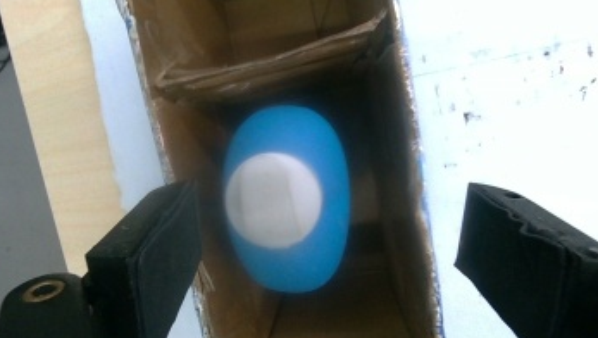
**Determine the distance from the spot at (x=443, y=273) to the spot at (x=261, y=214). (Unit: cm) Answer in a sentence.**
I'd say 24.5 centimeters.

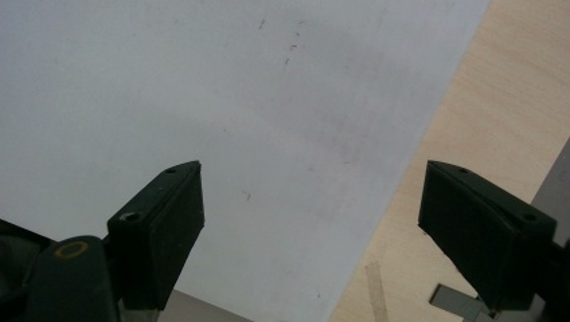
**Determine the distance from the spot at (x=461, y=117) to the spot at (x=257, y=153). (Unit: cm) Answer in a sentence.**
I'd say 16.8 centimeters.

